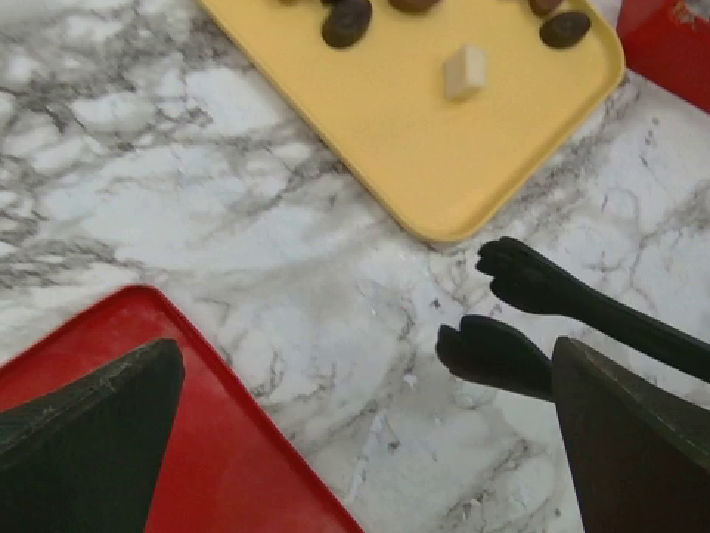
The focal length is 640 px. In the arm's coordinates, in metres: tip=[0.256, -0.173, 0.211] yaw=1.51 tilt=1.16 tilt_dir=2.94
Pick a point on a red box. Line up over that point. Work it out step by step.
Red box: pixel (678, 49)
Where the gripper would land: (259, 401)
Gap right in the image ~ 0.260 m
Gap up in the image ~ 0.235 m
Image right, in the arm's axes = (cos(yaw), sin(yaw)) = (cos(1.51), sin(1.51)) = (0.061, 0.998)
Image up, in the arm's axes = (-sin(yaw), cos(yaw)) = (-0.998, 0.061)
Move = gap right * image right + gap up * image up = 0.260 * (0.061, 0.998) + 0.235 * (-0.998, 0.061) = (-0.219, 0.274) m
Goal = tip + move = (0.256, -0.173) + (-0.219, 0.274) = (0.037, 0.101) m
Distance to move = sqrt((-0.219)**2 + 0.274**2) = 0.351 m
Already lined up (within 0.02 m)? 0.351 >= 0.02, so no
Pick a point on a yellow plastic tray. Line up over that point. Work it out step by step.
Yellow plastic tray: pixel (443, 155)
Where the gripper would land: (259, 401)
Gap right in the image ~ 0.103 m
Gap up in the image ~ 0.150 m
Image right, in the arm's axes = (cos(yaw), sin(yaw)) = (cos(1.51), sin(1.51)) = (0.061, 0.998)
Image up, in the arm's axes = (-sin(yaw), cos(yaw)) = (-0.998, 0.061)
Move = gap right * image right + gap up * image up = 0.103 * (0.061, 0.998) + 0.150 * (-0.998, 0.061) = (-0.143, 0.112) m
Goal = tip + move = (0.256, -0.173) + (-0.143, 0.112) = (0.113, -0.061) m
Distance to move = sqrt((-0.143)**2 + 0.112**2) = 0.182 m
Already lined up (within 0.02 m)? 0.182 >= 0.02, so no
